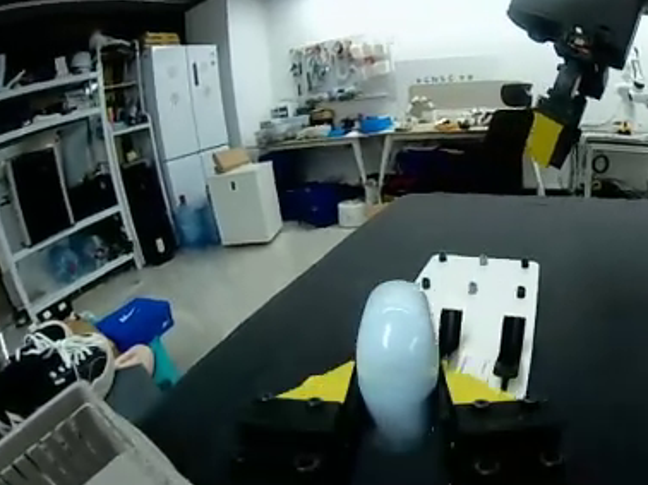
Which is closer to where the photo was taken from, the point at [247, 40] or the point at [383, 153]? Return JSON. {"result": "point at [383, 153]"}
I need to know which is nearer the camera, the point at [400, 350] or the point at [271, 278]. Return JSON. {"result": "point at [400, 350]"}
What is the Euclidean distance between the point at [268, 261] and the point at [400, 350]? (in feet) Return JSON. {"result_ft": 8.5}
Tell me how far it is between the point at [268, 83] and the point at [271, 278]. (in feet) Return JSON. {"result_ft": 8.4}
From this vantage point, how far off is the point at [268, 261]? (in feet) Return JSON. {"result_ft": 8.7}
What's the spatial distance between the point at [247, 40] and the point at [216, 362]? (in feet) Return JSON. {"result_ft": 12.9}
How much more distant than the point at [216, 362] is the point at [268, 83]? (in feet) Return JSON. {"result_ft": 11.4}
